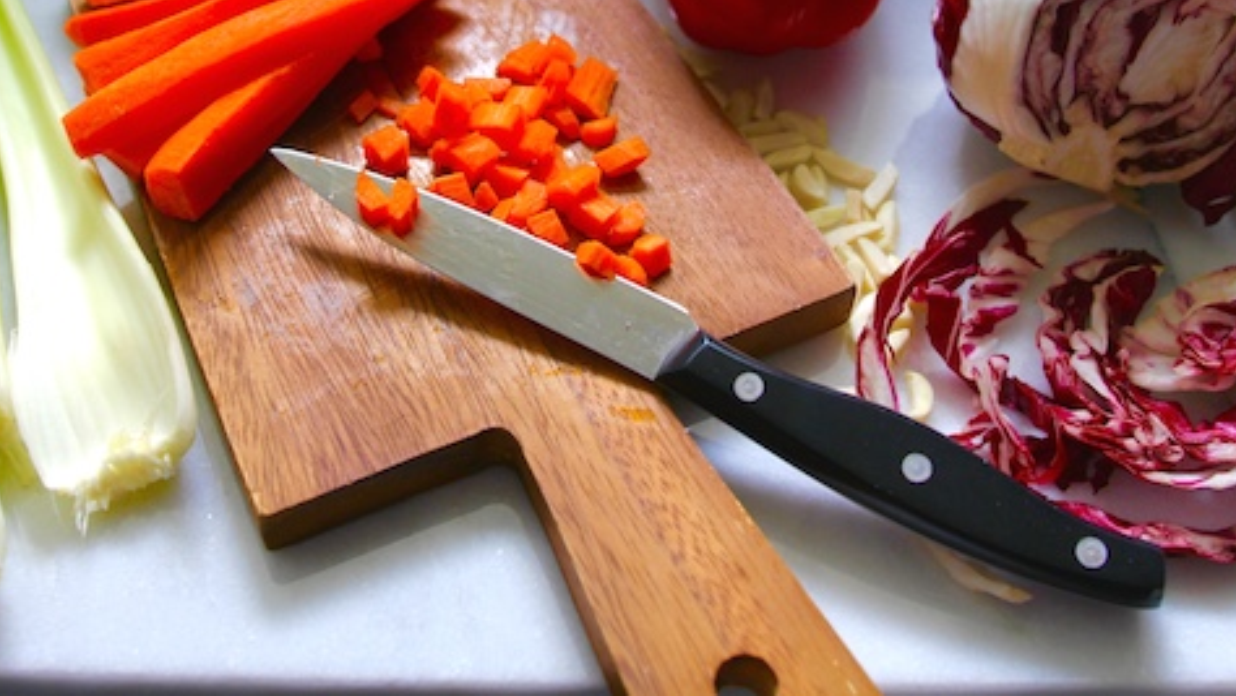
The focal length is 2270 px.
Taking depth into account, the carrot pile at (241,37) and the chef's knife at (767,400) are seventeen centimetres apart.
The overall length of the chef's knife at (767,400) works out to twenty-two centimetres.
